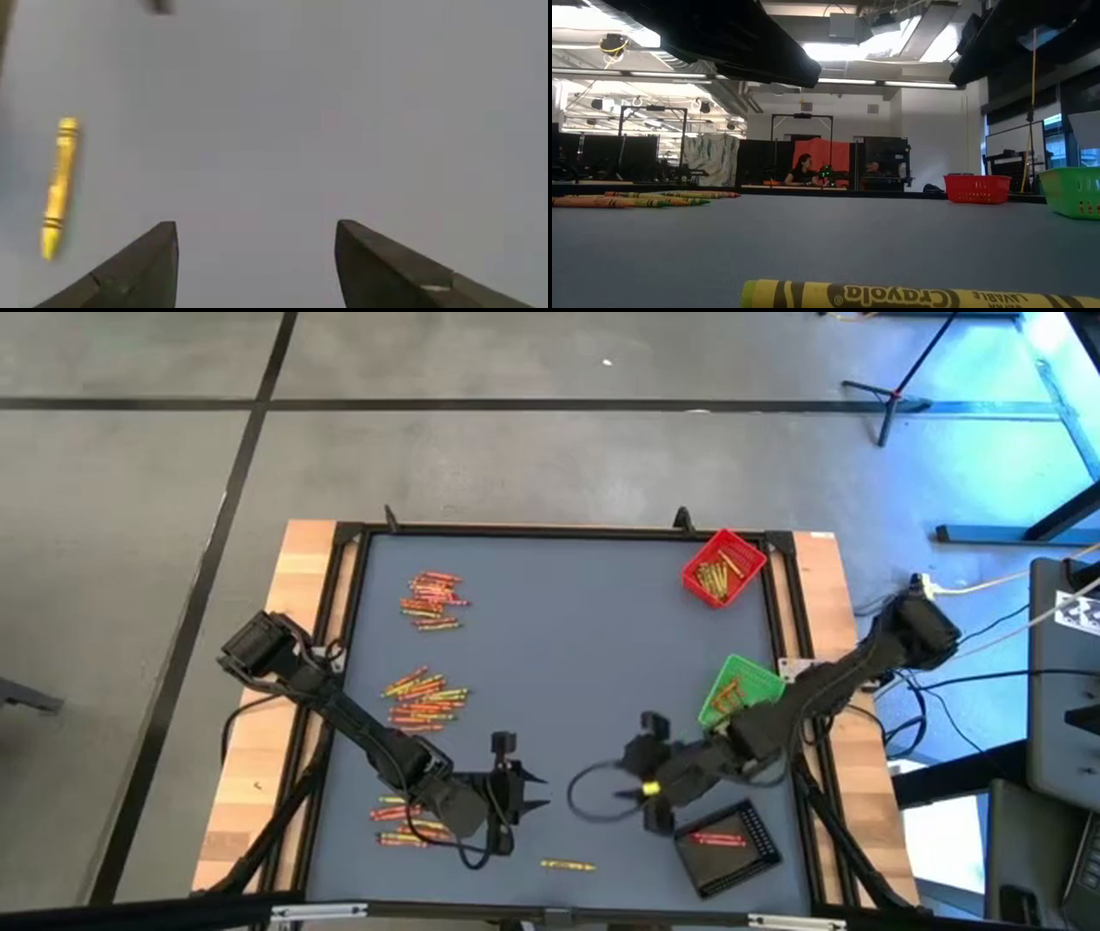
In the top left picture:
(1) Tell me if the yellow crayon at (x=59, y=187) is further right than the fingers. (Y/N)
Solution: N
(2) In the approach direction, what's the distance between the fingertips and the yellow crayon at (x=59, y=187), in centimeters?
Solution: 14.0 centimeters
